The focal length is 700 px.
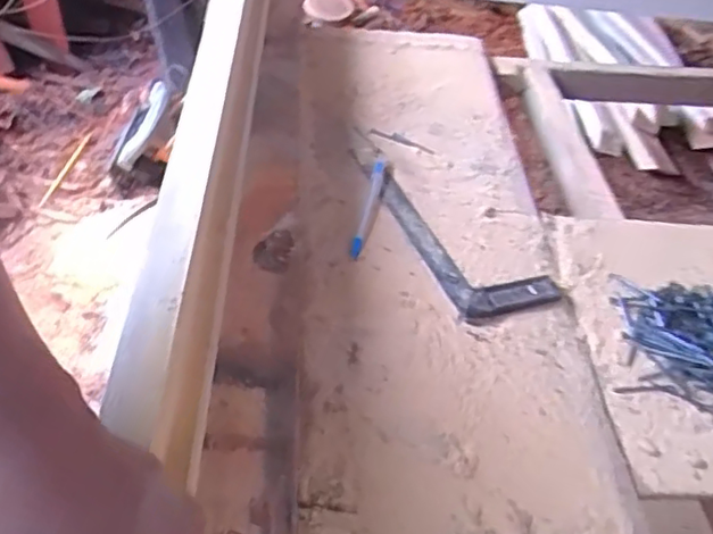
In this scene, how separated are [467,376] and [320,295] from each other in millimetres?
140

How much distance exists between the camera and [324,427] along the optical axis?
52.3cm

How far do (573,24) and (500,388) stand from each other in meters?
2.307

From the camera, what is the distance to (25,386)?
317 millimetres

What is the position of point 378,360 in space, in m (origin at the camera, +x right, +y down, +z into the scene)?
(0.017, 0.076, 0.570)

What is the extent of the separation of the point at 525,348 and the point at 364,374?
0.472 ft

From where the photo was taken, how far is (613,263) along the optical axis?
0.697 meters

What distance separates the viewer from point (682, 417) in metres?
0.580

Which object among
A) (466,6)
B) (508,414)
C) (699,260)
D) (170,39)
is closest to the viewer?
(508,414)

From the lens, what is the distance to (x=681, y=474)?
541mm

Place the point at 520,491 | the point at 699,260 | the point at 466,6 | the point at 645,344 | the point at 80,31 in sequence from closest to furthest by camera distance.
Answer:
the point at 520,491 → the point at 645,344 → the point at 699,260 → the point at 80,31 → the point at 466,6

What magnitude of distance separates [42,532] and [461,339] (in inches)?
15.15

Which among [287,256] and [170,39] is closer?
[287,256]

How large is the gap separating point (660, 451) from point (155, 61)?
78.80 inches

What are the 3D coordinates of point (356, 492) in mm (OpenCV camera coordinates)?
(0, 155, 483)

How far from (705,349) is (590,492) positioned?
0.628ft

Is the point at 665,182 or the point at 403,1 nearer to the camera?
the point at 665,182

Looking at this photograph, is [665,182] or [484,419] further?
[665,182]

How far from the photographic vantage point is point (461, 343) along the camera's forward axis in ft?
1.946

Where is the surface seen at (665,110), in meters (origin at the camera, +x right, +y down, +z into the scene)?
(0.979, -0.496, 2.290)

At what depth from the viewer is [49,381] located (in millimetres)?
325

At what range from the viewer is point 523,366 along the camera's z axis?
58.9 cm

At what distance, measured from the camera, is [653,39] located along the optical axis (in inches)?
104.41
